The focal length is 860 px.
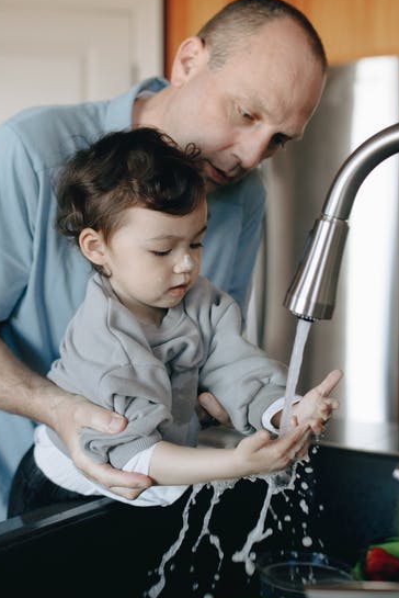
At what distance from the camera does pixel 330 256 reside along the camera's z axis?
75 cm

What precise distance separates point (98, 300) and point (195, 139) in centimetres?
32

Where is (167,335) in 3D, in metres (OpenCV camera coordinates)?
(-0.04, 0.05, 1.10)

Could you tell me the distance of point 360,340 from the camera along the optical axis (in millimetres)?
2808

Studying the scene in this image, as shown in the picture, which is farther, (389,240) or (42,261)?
(389,240)

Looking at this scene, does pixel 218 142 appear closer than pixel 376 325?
Yes

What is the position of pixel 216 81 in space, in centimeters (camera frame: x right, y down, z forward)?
(2, -31, 122)

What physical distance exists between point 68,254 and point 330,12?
2083 millimetres

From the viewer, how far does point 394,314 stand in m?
2.76

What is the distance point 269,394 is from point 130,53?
8.47 ft

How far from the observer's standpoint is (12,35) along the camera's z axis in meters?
3.37

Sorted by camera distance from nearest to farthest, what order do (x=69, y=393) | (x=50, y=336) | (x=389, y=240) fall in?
(x=69, y=393)
(x=50, y=336)
(x=389, y=240)

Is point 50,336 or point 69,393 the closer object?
point 69,393

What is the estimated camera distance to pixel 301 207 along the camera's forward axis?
2.90 meters

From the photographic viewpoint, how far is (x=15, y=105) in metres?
3.37

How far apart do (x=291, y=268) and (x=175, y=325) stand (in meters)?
1.84

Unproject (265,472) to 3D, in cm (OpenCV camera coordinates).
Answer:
(7, 18, 89)

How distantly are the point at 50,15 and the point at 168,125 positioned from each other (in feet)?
7.59

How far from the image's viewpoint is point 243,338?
3.81ft

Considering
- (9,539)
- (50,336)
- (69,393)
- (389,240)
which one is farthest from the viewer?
(389,240)

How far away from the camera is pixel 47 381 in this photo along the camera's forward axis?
3.60ft

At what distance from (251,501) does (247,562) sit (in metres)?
0.09

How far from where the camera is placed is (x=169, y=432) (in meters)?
1.07
